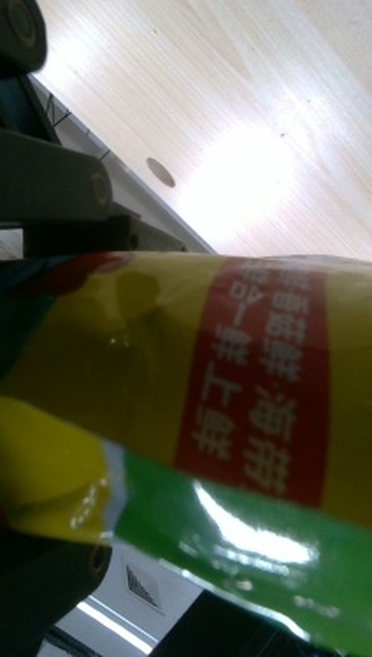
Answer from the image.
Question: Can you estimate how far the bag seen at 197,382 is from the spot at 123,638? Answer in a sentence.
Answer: The 3D distance between the spot at 123,638 and the bag seen at 197,382 comes to 2.848 metres.

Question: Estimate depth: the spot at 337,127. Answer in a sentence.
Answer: The depth of the spot at 337,127 is 0.235 metres.

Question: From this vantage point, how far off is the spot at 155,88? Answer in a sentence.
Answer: Relative to the camera, the spot at 155,88 sits at a depth of 0.358 metres.

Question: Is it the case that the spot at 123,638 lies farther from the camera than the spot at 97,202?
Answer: Yes.

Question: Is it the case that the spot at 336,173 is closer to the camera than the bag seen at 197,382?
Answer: No.

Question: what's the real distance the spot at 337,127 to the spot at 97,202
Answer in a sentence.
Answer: The 3D distance between the spot at 337,127 and the spot at 97,202 comes to 0.225 metres.

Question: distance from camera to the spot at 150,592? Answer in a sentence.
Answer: The camera is separated from the spot at 150,592 by 2.485 metres.

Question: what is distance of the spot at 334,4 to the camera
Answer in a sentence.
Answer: From where the picture was taken, the spot at 334,4 is about 0.177 metres away.

